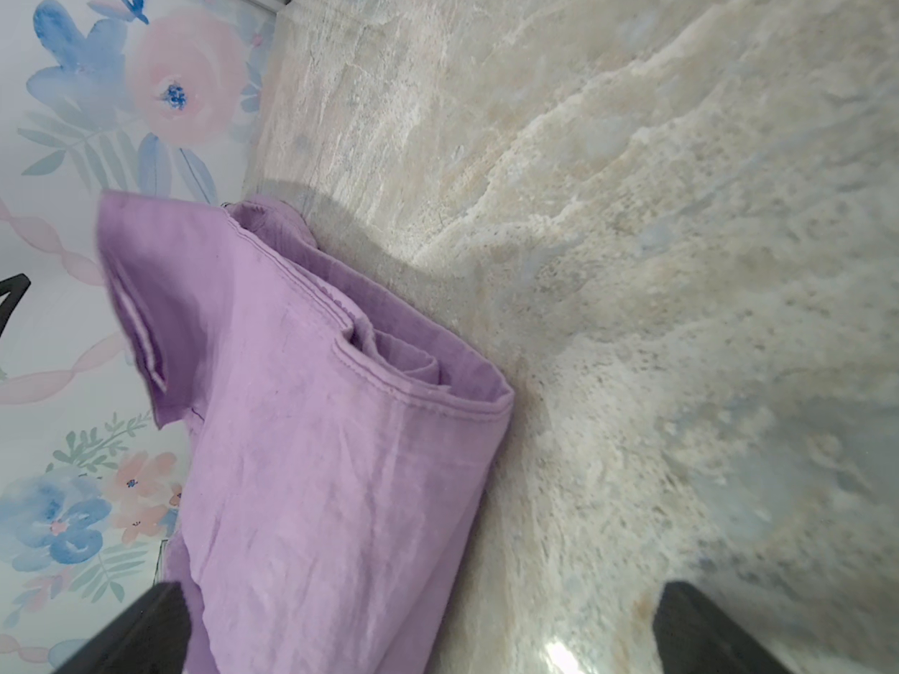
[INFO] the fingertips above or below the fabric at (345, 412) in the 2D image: below
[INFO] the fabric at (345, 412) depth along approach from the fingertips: 6.4 centimetres
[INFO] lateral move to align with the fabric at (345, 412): left 2.9 centimetres
